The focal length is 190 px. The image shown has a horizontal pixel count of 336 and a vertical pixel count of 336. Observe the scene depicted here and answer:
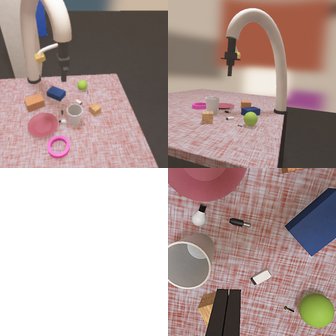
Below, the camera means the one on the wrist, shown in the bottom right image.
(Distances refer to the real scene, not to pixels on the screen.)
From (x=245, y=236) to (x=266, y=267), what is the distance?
0.078 meters

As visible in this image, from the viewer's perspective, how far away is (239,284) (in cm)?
39.7

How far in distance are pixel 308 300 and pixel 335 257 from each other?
99mm

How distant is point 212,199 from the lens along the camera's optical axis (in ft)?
1.050

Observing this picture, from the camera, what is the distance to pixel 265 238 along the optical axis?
0.362 meters

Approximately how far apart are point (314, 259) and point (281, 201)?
132 mm

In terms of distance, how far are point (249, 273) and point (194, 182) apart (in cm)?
20.1

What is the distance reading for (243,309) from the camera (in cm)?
41.9

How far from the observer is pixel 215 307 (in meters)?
0.120

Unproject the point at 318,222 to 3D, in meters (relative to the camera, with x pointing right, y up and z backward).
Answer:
(0.108, 0.049, -0.313)

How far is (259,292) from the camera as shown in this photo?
404 mm

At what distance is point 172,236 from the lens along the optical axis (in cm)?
35.9

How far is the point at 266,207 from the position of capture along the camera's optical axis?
0.343m

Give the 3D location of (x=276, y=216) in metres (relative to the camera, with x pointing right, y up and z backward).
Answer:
(0.044, 0.066, -0.348)

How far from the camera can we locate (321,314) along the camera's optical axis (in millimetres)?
348

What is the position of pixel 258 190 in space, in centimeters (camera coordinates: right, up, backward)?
(1.1, 10.8, -33.2)
